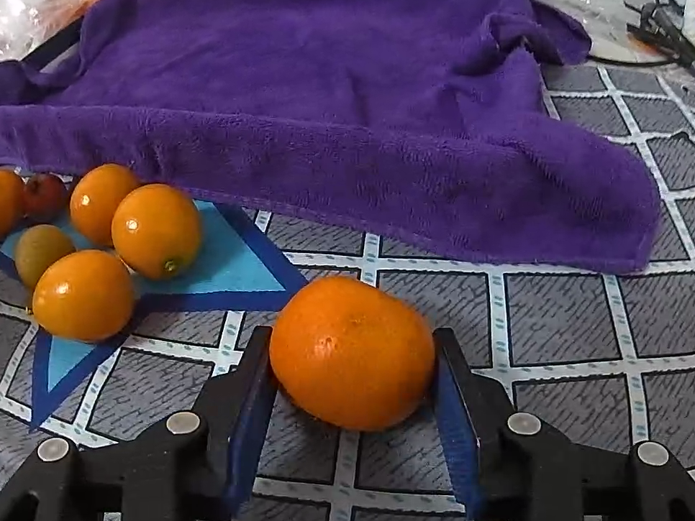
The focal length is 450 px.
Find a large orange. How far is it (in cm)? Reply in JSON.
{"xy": [350, 352], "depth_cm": 9.5}
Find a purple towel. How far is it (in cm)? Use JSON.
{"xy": [358, 95], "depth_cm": 20.8}
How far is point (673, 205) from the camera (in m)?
0.153
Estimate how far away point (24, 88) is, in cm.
23.5
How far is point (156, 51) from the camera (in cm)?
27.0
